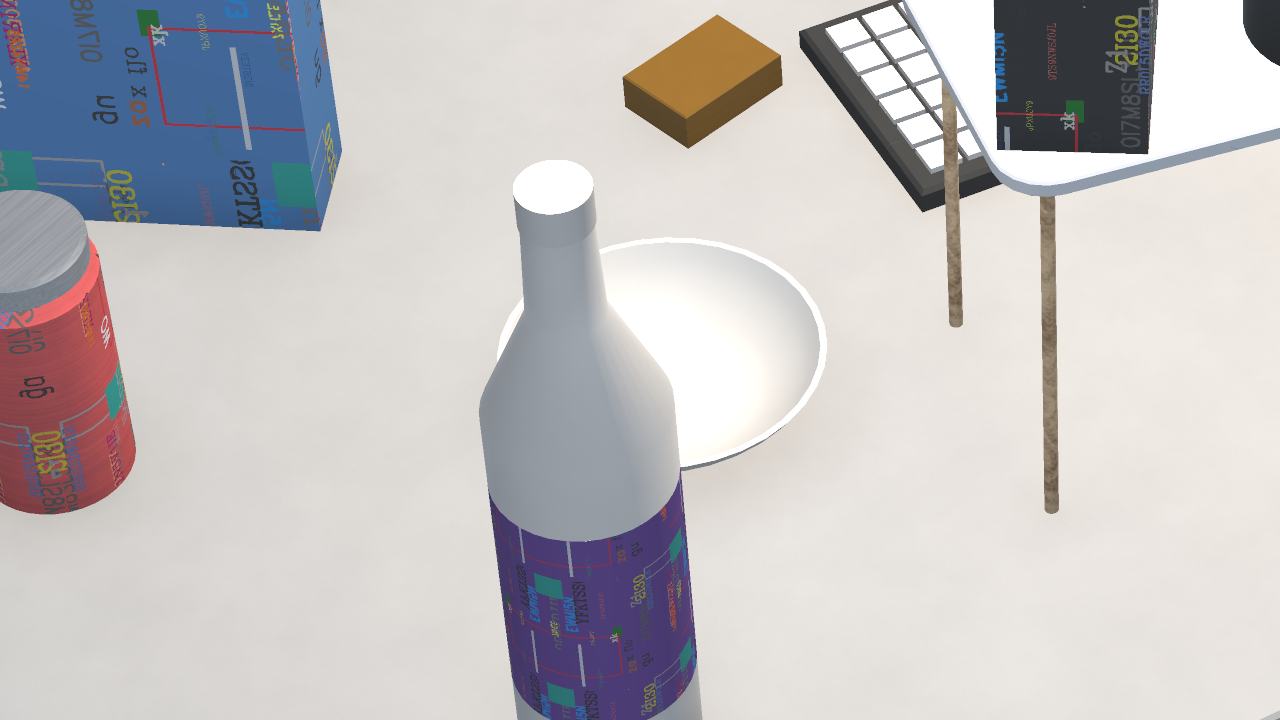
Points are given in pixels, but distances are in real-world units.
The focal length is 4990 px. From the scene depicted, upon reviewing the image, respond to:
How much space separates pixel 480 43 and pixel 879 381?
302mm

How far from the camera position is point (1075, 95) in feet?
6.456

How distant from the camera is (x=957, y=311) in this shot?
7.235ft

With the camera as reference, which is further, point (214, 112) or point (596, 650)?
point (214, 112)

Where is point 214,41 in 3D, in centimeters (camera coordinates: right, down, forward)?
(-18.9, -14.1, 221.0)

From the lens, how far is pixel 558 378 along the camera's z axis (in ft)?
6.192

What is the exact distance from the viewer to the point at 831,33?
2.334 meters

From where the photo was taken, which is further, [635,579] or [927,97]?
[927,97]

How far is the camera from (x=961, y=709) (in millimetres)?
2051

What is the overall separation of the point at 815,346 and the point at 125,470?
305mm

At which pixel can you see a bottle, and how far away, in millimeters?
(585,484), 1905 millimeters

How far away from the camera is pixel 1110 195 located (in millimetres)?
2267

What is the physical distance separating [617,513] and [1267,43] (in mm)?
337

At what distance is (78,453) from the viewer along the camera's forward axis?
2138 millimetres

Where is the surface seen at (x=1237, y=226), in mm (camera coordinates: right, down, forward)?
(269, -60, 2247)

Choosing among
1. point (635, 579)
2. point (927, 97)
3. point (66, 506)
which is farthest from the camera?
point (927, 97)

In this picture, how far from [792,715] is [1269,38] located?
1.111 ft

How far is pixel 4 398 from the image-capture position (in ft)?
6.925
